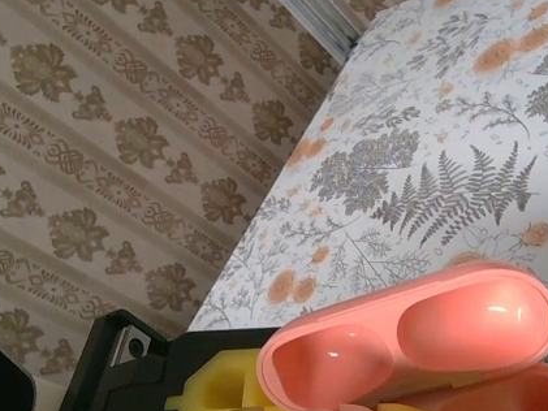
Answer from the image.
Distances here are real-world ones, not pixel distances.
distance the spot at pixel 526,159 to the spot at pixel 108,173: 49.2 cm.
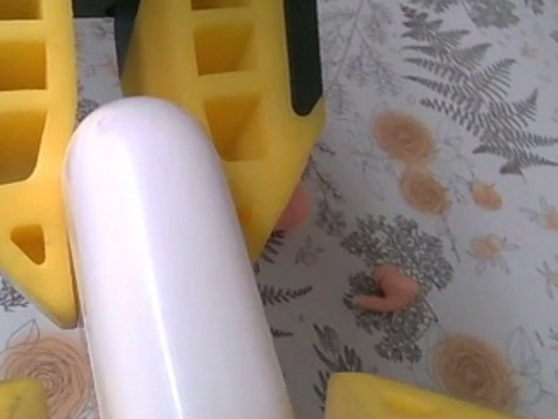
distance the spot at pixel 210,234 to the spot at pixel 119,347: 1.8 cm.
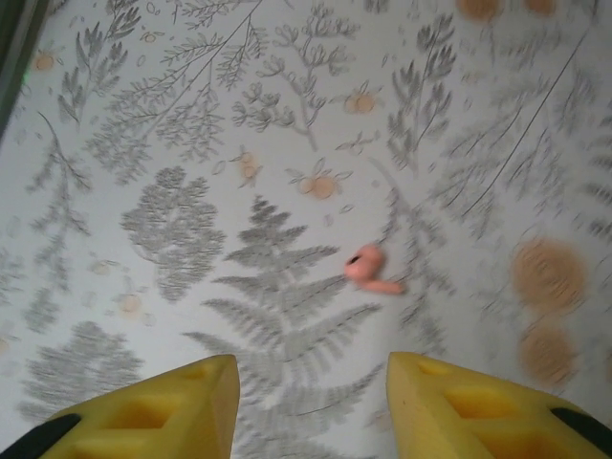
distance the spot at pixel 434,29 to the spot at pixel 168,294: 22.6 cm.
